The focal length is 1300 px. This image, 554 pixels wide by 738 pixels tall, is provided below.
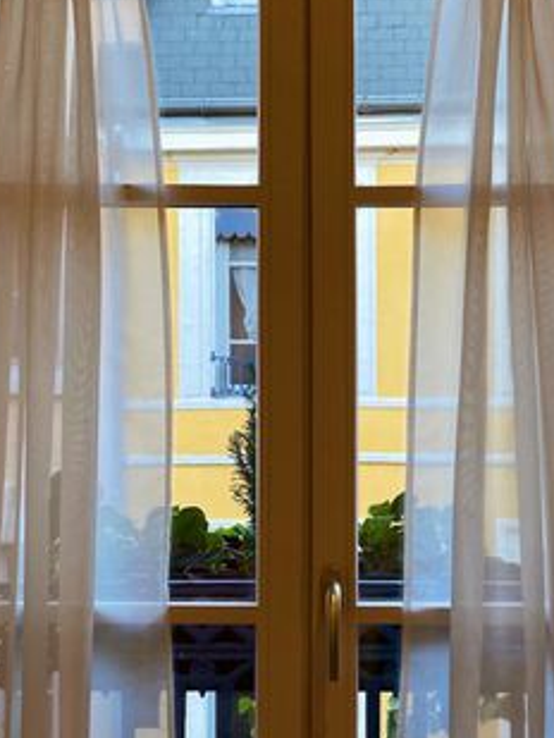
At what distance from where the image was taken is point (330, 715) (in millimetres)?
2065

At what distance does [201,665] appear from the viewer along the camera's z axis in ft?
6.86

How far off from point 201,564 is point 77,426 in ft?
1.02

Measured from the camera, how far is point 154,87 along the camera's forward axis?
6.73ft

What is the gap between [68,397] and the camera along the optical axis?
200cm

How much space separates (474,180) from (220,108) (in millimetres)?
425

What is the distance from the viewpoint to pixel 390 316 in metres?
2.08

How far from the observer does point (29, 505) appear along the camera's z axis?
1979 millimetres

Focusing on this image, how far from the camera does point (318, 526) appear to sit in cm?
206

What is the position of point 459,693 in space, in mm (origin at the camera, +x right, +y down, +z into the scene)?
(275, 489, 1962)

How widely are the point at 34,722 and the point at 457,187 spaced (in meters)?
1.04

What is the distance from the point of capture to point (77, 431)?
199cm

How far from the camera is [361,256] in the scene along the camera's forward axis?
2090 mm

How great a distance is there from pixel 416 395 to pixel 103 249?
0.54 metres

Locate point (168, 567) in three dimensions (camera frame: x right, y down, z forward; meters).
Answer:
(-0.17, 0.31, 2.05)

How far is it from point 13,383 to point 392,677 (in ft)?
2.49

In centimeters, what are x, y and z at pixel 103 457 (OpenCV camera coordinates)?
(-27, 14, 203)

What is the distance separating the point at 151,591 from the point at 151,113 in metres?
0.75
